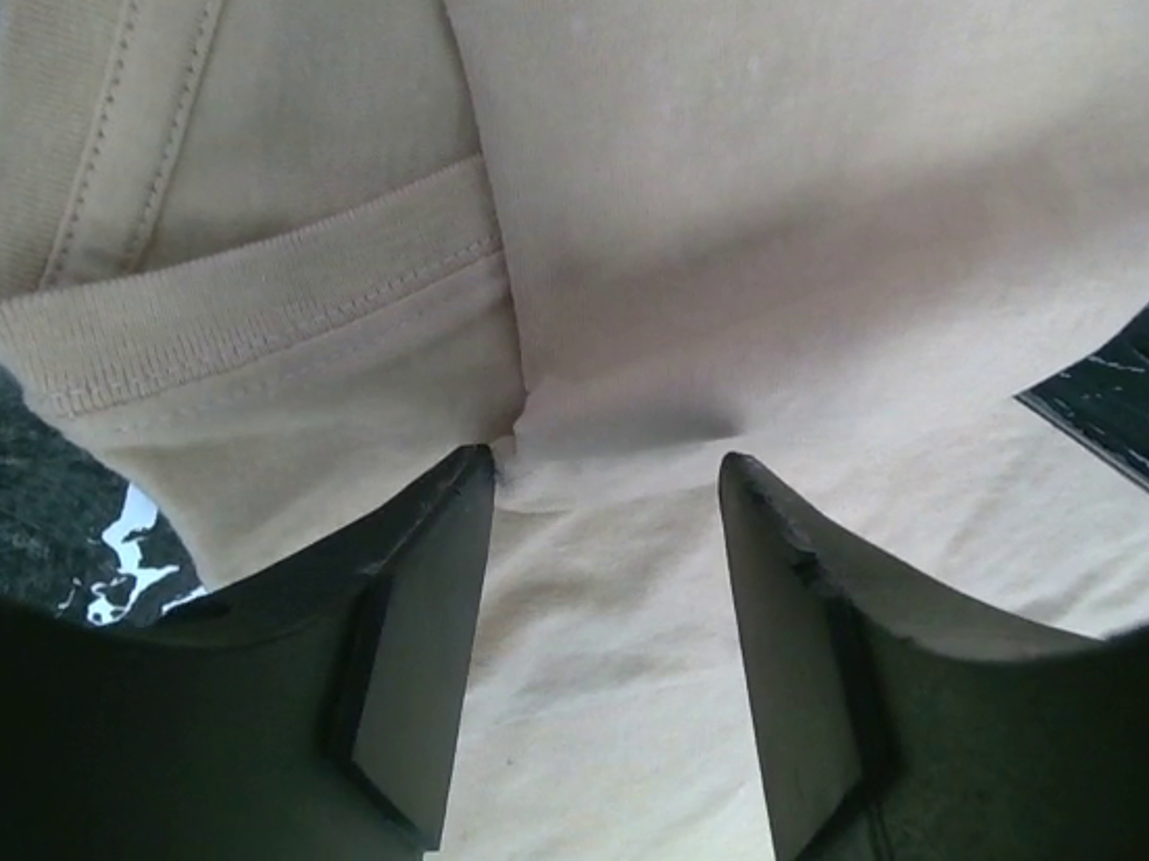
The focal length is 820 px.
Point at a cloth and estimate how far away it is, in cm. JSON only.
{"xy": [624, 174], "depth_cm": 14.2}
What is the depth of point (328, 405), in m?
0.135
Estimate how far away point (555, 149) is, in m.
0.135
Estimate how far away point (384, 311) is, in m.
0.134
